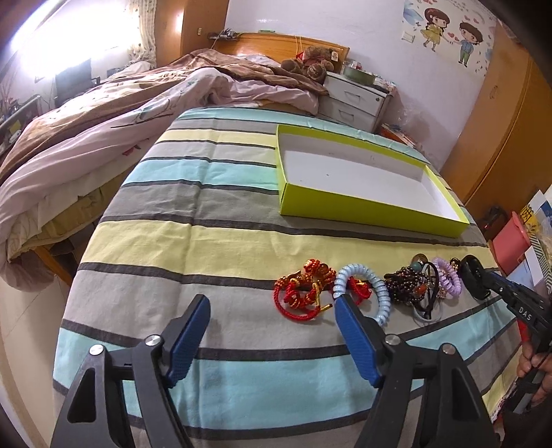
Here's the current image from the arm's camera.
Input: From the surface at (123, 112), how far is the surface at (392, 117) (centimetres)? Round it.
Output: The distance separating the surface at (123, 112) and the surface at (392, 117) is roughly 168 cm.
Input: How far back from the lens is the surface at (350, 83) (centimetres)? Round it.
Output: The camera sees the surface at (350, 83) at a depth of 94 cm.
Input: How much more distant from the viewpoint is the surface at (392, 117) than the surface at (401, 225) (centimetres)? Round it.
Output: The depth offset of the surface at (392, 117) relative to the surface at (401, 225) is 103 cm.
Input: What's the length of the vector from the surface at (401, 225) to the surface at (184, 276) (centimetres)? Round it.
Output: Between the surface at (401, 225) and the surface at (184, 276), the distance is 22 cm.
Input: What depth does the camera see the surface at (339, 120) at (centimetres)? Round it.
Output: The scene depth at the surface at (339, 120) is 115 cm.
